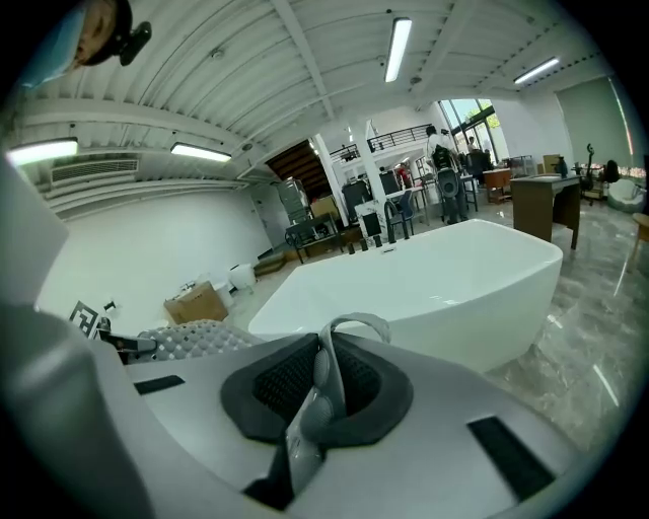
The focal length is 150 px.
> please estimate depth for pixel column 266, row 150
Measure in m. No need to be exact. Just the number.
3.1
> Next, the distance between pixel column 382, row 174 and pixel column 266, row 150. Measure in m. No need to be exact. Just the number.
2.8
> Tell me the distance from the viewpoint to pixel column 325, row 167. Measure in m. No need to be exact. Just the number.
3.3
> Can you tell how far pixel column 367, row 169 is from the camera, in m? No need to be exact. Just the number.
2.8
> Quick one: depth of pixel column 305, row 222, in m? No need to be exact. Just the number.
3.0
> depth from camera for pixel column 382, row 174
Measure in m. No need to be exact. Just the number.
3.0
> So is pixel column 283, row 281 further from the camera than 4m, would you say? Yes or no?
no
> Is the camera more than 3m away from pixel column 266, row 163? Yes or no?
yes
